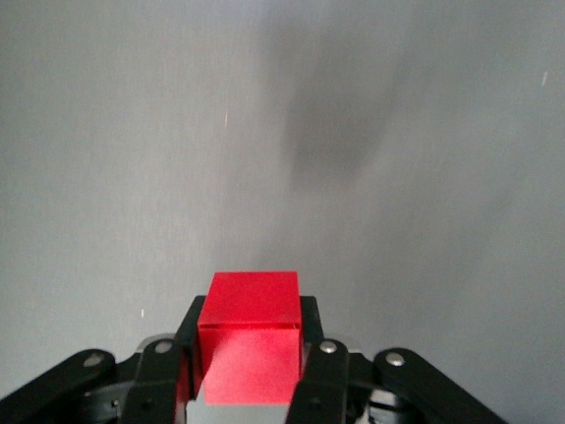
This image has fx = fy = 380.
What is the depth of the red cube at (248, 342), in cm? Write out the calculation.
Real span ≈ 4.9 cm
Opposite edges: (248, 272), (248, 404)
Apparent span = 404 - 272 = 132 px
Depth = focal length × real span / apparent span = 380 × 4.9 / 132 = 14.1 cm
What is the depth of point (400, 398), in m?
0.098
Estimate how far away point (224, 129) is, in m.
0.220
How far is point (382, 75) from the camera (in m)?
0.209
